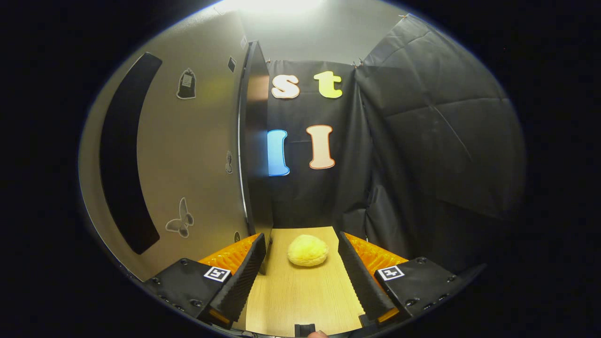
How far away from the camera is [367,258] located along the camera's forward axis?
0.289 feet

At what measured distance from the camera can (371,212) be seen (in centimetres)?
80.5

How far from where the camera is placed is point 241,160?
0.31 meters

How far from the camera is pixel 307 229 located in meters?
0.80

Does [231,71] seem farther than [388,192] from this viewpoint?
No

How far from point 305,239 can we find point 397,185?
1.682 ft

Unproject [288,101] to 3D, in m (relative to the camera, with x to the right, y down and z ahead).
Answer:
(-0.083, -0.503, 0.843)

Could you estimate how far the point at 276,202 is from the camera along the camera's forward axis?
889 millimetres

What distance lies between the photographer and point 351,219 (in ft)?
2.92

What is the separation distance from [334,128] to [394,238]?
31.99 inches

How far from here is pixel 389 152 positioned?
657 millimetres

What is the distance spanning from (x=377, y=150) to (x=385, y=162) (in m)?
0.10

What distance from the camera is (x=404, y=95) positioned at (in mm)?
447

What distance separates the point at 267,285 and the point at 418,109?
0.90m

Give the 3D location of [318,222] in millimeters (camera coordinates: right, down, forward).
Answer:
(111, 376, 948)

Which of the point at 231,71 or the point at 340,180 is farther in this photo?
the point at 340,180

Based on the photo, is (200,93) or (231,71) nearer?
(200,93)

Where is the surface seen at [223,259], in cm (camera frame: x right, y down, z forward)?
(-5.9, 7.5, 8.4)

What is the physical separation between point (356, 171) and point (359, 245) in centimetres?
81.9

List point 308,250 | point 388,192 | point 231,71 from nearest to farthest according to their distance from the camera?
1. point 231,71
2. point 308,250
3. point 388,192

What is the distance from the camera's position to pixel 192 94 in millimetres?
122

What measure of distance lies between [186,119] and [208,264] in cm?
16.4

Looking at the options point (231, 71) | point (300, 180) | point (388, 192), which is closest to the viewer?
point (231, 71)
